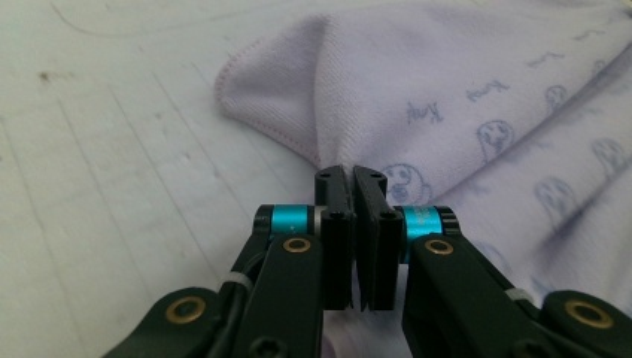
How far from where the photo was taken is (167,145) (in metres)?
0.134

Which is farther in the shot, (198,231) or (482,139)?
(482,139)

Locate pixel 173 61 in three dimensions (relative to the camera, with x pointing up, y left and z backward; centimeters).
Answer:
(5.9, 7.2, -16.1)

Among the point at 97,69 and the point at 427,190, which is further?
the point at 97,69

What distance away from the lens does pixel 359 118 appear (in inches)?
4.60

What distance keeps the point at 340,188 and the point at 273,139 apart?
5.9cm

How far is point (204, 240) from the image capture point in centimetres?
11.6

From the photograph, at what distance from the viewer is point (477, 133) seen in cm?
14.4

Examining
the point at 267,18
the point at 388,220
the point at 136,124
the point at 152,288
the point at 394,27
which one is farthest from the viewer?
the point at 267,18

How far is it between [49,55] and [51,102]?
0.030 m

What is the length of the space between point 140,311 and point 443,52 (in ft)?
0.589

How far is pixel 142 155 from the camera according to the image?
129mm

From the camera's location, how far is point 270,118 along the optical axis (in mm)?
136

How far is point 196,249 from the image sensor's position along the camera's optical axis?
113mm

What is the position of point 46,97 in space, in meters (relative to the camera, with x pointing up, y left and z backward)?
(0.034, 0.114, -0.135)

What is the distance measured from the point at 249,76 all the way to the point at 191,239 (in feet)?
0.229

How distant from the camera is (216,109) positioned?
14.9 cm

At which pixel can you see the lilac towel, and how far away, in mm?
(477, 96), 162 mm
